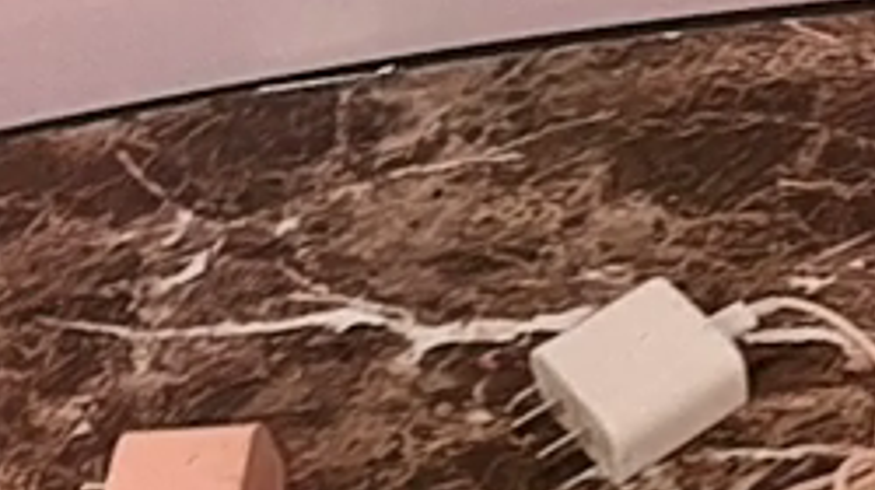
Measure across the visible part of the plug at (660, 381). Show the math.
Physical size ≈ 4.3 cm
Edge pixels: (612, 301), (693, 436)
Size in the image = √((693 − 612)² + (436 − 301)²) = 157 px
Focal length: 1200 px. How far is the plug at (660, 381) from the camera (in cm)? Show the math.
Distance from the camera = focal length × physical size ÷ size in the image = 1200 × 4.3 ÷ 157 = 32.9 cm
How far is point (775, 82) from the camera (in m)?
0.434
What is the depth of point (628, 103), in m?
0.433
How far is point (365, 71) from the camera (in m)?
0.474
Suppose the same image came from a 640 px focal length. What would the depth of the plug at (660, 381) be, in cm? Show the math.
Distance from the camera = focal length × physical size ÷ size in the image = 640 × 4.3 ÷ 157 = 17.5 cm
